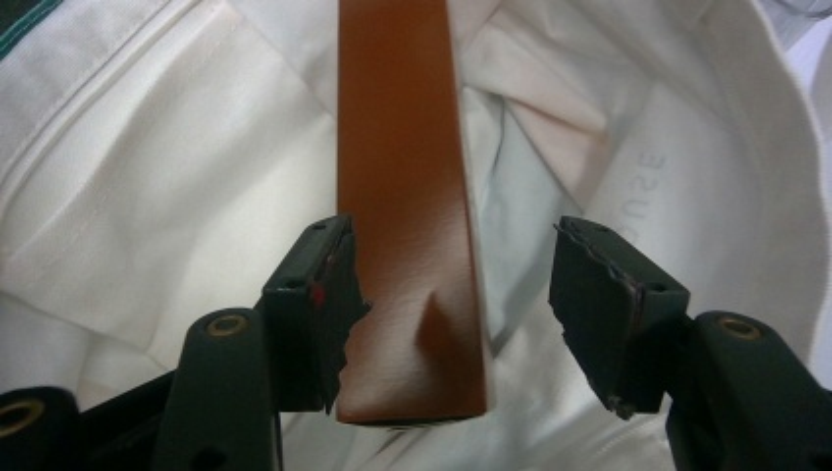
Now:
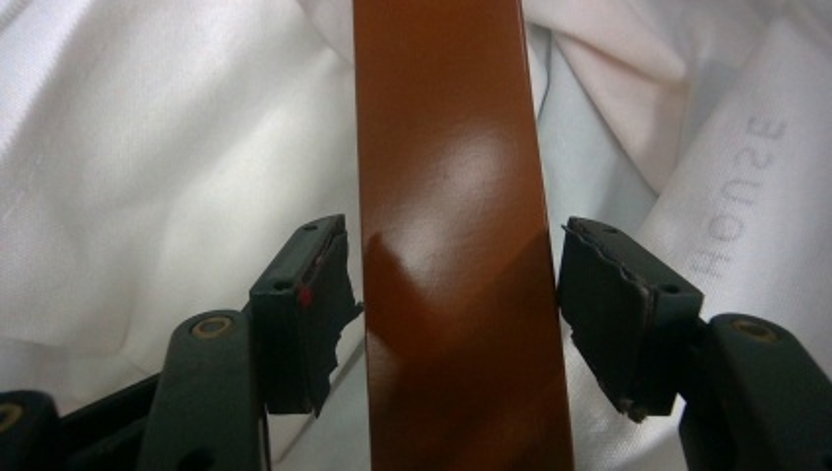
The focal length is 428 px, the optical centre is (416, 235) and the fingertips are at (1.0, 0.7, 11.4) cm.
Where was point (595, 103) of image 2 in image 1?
[539, 151]
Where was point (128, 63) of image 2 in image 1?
[176, 123]
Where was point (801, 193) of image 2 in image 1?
[678, 208]
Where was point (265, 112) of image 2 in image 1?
[275, 161]
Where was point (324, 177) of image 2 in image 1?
[319, 212]
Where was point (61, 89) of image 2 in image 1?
[130, 140]
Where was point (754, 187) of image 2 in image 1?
[644, 205]
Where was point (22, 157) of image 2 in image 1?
[99, 185]
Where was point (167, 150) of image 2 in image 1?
[198, 187]
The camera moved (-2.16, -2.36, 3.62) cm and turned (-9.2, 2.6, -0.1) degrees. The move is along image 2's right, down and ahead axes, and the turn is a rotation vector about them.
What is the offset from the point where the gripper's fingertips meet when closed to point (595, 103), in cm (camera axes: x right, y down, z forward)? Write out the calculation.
In image 1: (539, 151)
Lens distortion: small
Without the rotation = (539, 151) rotated by (9.2, -2.6, 0.1) degrees = (524, 78)
Parallax in x = 524 - 595 = -71 px
Pixels from centre = 524 - 416 = 108 px
Depth = (focal length * move right - pixels from centre * move ahead) / parallax = (428 * (-2.16) - 108 * 3.62) / (-71) = (-924.48 - 390.96) / (-71) = -1315.44 / (-71) = 18.5 cm
Right of the camera = (x - centre x) * depth / focal length = (595 - 416) * 18.5 / 428 = 7.7 cm
Down from the camera = (y - centre y) * depth / focal length = (103 - 235) * 18.5 / 428 = -5.7 cm
From the fingertips = (right, down, depth) - fingertips = (7.7, -5.7, 18.5) - (1.0, 0.7, 11.4) = (6.7, -6.4, 7.1) cm
Would closing now pinch that exact spot? no
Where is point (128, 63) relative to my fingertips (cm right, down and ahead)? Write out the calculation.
In image 1: (176, 123)
Lens distortion: small
Without the rotation = (176, 123) rotated by (9.2, -2.6, 0.1) degrees = (135, 41)
Parallax in y = 41 - 63 = -22 px
Pixels from centre = 41 - 235 = -194 px
Depth = (focal length * move down - pixels from centre * move ahead) / parallax = (428 * (-2.36) - (-194) * 3.62) / (-22) = (-1010.08 - (-702.28)) / (-22) = -307.8 / (-22) = 14.0 cm
Right of the camera = (x - centre x) * depth / focal length = (128 - 416) * 14.0 / 428 = -9.4 cm
Down from the camera = (y - centre y) * depth / focal length = (63 - 235) * 14.0 / 428 = -5.6 cm
From the fingertips = (right, down, depth) - fingertips = (-9.4, -5.6, 14.0) - (1.0, 0.7, 11.4) = (-10.4, -6.3, 2.6) cm
Would closing now pinch that exact spot? no
